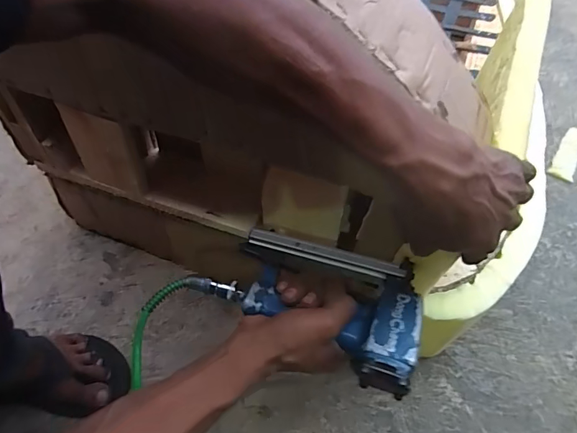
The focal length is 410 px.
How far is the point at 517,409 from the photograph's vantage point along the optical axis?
0.60 metres

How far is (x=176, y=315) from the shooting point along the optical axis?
660mm

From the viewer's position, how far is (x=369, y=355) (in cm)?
36.8

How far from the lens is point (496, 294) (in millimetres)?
535

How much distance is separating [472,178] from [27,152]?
611 millimetres

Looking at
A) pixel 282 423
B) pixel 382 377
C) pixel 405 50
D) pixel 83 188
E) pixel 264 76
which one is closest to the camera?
pixel 264 76

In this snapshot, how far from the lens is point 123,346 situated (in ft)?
2.05

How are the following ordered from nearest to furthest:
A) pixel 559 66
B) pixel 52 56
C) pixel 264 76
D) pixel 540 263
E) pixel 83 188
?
pixel 264 76, pixel 52 56, pixel 83 188, pixel 540 263, pixel 559 66

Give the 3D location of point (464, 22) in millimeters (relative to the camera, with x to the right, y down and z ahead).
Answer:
(381, -424, 927)

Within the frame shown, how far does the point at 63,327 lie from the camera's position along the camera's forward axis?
63.7 centimetres

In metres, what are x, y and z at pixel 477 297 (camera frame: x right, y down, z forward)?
(0.235, 0.102, 0.534)

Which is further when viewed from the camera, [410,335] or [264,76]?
[410,335]

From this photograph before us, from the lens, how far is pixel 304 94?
241 mm

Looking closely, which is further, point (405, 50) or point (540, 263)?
point (540, 263)

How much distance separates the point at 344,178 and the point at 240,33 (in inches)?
8.23

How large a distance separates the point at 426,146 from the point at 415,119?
18mm

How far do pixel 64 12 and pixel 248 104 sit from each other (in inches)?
4.59

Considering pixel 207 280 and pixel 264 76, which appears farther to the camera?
pixel 207 280

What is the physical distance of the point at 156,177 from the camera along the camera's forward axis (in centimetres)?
60.8

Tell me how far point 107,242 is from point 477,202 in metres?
0.64

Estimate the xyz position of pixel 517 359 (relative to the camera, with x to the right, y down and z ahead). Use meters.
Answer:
(0.341, 0.215, 0.642)

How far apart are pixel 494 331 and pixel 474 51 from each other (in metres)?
0.55

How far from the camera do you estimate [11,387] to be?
1.706 feet
